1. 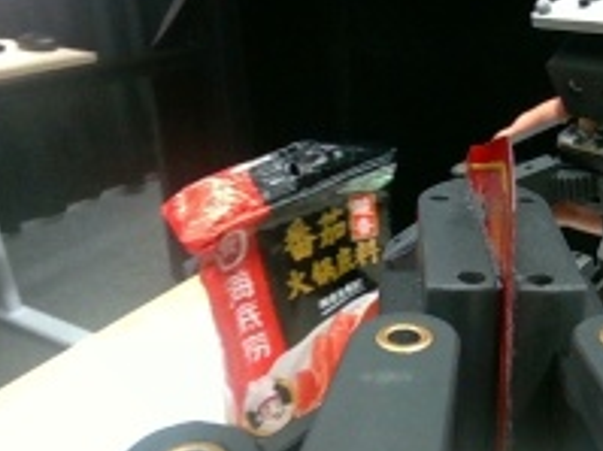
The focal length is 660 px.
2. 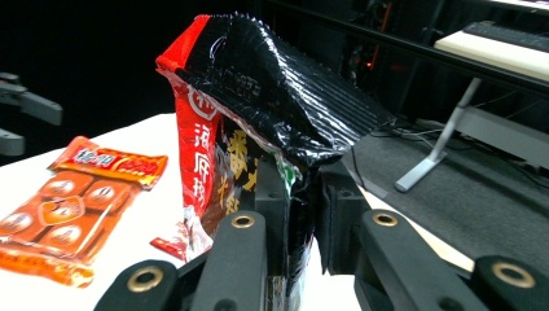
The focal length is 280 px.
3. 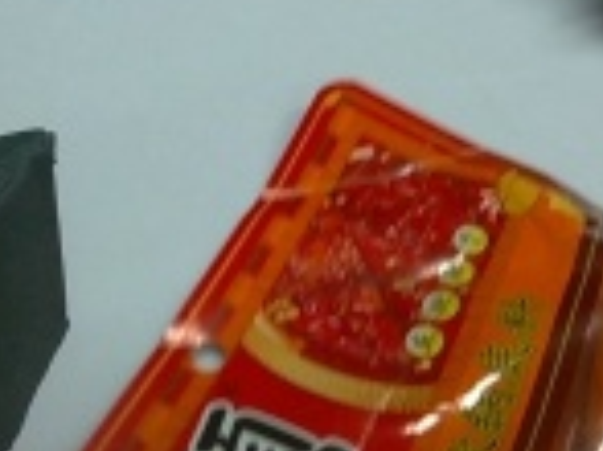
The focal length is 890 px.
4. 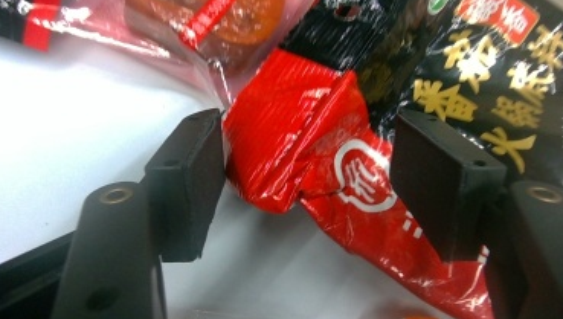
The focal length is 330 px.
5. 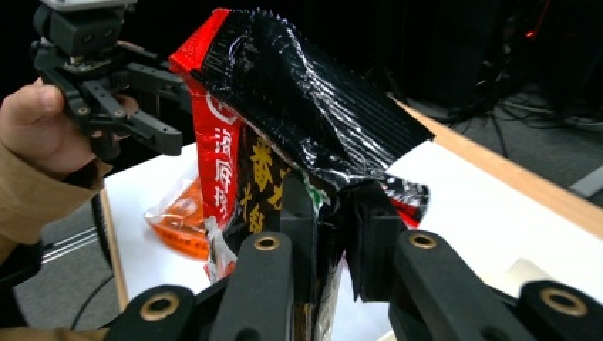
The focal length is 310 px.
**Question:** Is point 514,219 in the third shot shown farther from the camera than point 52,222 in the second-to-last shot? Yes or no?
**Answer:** yes

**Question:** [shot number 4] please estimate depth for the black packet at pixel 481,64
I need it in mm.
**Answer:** 132 millimetres

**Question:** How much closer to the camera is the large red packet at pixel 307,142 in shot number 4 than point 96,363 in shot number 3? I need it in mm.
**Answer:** 105 millimetres

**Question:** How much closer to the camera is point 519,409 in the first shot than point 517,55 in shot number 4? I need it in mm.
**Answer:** 48 millimetres

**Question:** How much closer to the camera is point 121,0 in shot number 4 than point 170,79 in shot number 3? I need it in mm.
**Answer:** 147 millimetres

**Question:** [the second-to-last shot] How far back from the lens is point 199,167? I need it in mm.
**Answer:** 77 millimetres

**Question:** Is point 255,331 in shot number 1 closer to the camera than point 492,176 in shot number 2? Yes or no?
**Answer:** yes

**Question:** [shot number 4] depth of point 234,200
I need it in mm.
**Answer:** 120 millimetres

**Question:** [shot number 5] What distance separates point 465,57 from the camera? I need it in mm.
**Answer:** 1483 millimetres

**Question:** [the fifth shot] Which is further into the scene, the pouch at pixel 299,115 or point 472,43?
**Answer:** point 472,43

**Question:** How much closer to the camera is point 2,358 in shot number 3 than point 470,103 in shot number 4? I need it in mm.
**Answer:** 37 millimetres

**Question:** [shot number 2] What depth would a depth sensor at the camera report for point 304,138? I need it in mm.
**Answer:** 81 millimetres

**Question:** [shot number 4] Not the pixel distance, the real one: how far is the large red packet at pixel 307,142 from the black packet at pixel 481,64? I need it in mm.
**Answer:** 88 millimetres

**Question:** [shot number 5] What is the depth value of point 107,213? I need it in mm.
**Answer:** 469 millimetres

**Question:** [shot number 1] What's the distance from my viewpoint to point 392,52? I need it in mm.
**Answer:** 1299 millimetres

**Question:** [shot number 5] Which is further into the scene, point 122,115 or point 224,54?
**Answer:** point 122,115

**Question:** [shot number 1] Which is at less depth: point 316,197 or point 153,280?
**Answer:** point 316,197

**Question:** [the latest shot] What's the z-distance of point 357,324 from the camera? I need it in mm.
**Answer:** 320 millimetres

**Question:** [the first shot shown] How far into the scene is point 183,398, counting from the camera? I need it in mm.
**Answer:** 543 millimetres

